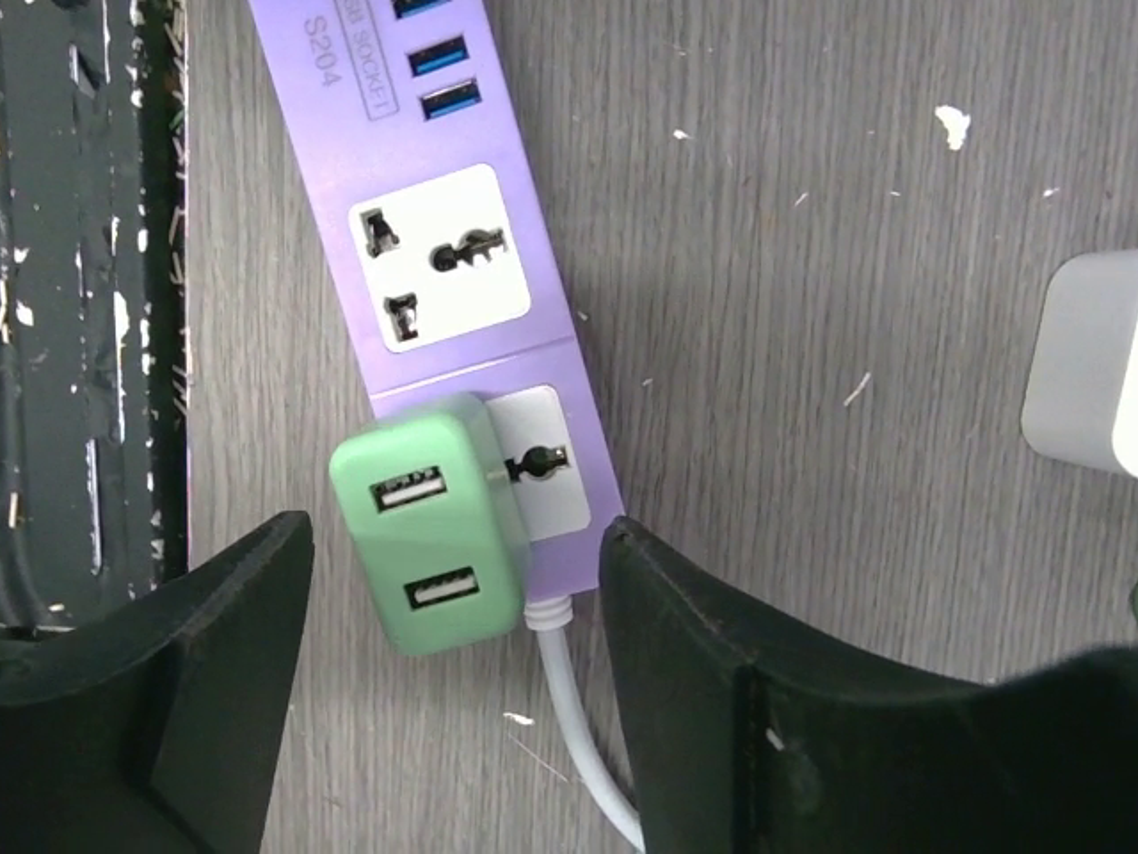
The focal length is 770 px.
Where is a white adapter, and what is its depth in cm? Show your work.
Location: (1126, 363)
Opposite edges: (1124, 251), (1124, 474)
Size in the image = 474 − 251 = 223 px
Real size ≈ 4.7 cm
Depth = focal length × real size ÷ size in the image = 770 × 4.7 ÷ 223 = 16.2 cm
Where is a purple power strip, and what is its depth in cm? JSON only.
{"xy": [450, 267], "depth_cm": 16.8}
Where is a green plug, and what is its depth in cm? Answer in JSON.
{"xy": [434, 543], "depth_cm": 12.9}
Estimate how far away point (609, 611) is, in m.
0.132
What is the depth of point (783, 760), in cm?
6.0
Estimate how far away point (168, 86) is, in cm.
20.3
